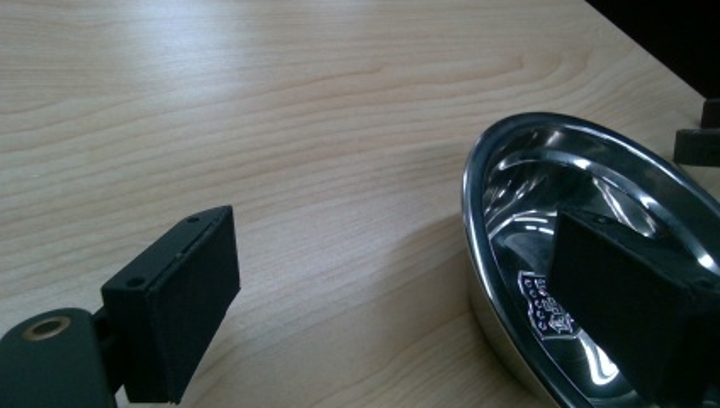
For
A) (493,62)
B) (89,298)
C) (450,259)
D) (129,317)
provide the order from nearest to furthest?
1. (129,317)
2. (89,298)
3. (450,259)
4. (493,62)

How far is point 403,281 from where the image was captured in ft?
0.48

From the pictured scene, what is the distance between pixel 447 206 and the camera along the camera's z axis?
17.5 centimetres

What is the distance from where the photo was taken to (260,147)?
0.16m

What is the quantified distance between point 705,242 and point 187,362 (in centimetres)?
21.0

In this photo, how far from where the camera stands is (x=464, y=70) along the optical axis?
24.9cm

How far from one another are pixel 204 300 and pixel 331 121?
0.12 meters

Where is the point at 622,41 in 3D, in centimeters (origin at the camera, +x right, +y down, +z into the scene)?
(26.8, -16.6, 37.3)

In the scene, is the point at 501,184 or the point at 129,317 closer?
the point at 129,317

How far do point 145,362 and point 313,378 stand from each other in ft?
0.21

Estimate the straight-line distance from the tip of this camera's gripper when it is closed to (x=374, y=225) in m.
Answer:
0.04

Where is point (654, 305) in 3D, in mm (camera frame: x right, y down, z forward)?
(53, 18, 66)

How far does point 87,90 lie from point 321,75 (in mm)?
107

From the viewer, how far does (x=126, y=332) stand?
6.2cm

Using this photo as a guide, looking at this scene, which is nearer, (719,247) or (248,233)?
(248,233)

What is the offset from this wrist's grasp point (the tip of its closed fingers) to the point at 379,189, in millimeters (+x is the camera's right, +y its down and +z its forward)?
(-1, -14, 55)

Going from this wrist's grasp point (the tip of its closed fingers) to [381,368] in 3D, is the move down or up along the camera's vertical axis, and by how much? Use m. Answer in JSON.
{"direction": "down", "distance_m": 0.048}

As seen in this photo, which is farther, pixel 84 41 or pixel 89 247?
pixel 84 41

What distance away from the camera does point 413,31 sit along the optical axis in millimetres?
259

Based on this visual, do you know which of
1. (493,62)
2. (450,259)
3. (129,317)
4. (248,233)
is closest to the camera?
(129,317)

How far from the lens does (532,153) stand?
17.1 cm

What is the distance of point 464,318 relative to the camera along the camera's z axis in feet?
0.47

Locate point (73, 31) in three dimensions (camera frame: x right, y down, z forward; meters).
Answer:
(-0.131, -0.079, 0.167)

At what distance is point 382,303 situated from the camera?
0.14 metres

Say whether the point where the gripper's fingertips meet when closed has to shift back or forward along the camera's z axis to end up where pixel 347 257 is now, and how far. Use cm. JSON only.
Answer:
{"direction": "forward", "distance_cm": 3.1}

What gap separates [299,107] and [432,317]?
4.54 inches

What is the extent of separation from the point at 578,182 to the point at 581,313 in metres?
0.12
